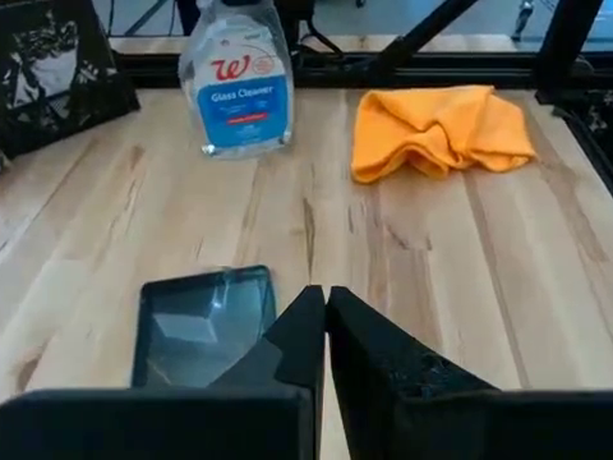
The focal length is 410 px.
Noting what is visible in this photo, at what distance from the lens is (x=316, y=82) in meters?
0.574

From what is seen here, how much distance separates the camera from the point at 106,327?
0.324 m

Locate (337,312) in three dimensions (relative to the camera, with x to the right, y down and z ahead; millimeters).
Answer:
(7, 18, 88)

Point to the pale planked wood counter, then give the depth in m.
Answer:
(492, 294), 0.341 m

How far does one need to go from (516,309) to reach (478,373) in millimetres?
69

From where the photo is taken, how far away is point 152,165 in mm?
469

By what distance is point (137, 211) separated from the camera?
1.367ft

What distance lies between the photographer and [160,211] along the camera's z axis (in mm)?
416

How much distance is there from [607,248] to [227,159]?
0.383 metres

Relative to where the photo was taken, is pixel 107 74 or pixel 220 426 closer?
pixel 220 426

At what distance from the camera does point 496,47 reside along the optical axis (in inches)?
24.58

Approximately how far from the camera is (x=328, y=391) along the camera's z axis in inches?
11.29

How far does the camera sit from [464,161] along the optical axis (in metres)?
0.447

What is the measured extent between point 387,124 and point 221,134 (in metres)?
0.195

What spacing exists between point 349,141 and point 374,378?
1.462 feet

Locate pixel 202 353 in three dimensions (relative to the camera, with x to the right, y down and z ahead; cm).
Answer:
(-7.9, 9.3, 30.8)

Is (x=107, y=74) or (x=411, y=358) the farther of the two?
(x=107, y=74)
